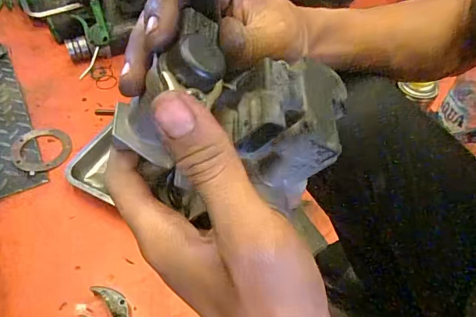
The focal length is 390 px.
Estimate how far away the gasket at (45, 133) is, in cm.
81.3
